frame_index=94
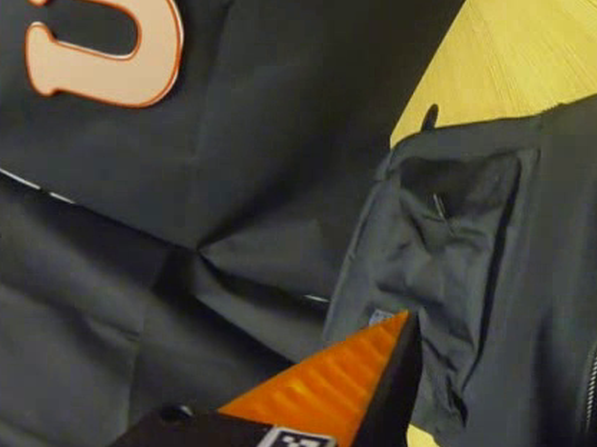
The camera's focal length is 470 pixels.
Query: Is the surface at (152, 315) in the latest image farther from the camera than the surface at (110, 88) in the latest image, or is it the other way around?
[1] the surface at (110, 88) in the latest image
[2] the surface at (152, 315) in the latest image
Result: 2
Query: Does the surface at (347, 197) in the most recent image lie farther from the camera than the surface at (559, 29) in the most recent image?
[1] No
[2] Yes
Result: 2
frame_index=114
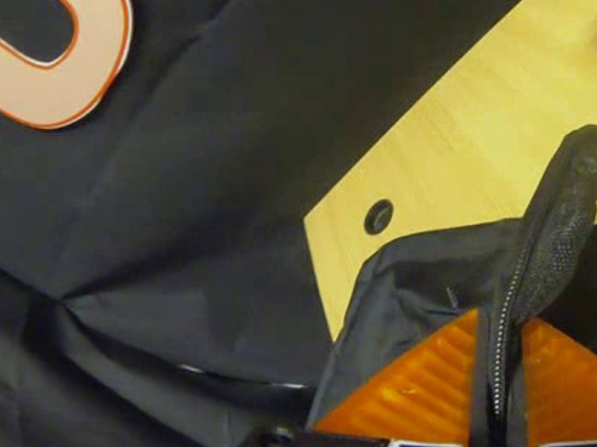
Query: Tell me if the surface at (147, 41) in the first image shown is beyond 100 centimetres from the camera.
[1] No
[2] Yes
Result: 1
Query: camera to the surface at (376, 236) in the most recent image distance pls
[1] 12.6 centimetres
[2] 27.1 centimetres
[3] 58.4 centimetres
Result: 3
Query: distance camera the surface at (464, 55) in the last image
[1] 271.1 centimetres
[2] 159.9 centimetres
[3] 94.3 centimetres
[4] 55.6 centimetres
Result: 4
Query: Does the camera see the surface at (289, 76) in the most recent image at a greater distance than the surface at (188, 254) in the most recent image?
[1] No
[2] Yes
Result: 1
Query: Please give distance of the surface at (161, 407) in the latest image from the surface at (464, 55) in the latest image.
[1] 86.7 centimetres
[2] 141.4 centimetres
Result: 1
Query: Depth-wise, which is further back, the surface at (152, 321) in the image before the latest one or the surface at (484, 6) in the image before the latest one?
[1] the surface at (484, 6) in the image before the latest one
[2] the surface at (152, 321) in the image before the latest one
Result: 2
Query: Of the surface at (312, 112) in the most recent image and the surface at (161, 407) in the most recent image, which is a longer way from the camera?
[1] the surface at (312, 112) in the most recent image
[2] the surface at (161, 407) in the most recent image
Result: 2
